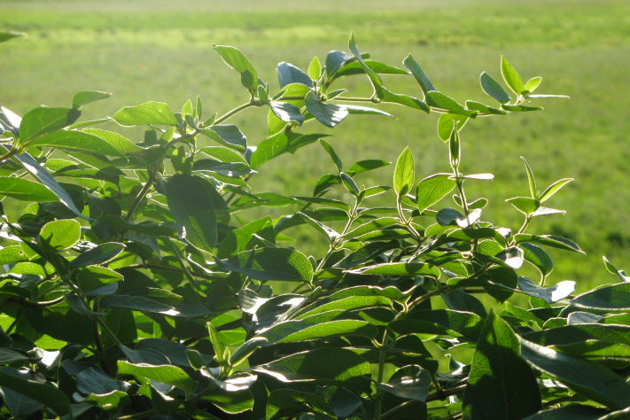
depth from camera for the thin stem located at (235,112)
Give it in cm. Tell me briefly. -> Close to 66.2 cm.
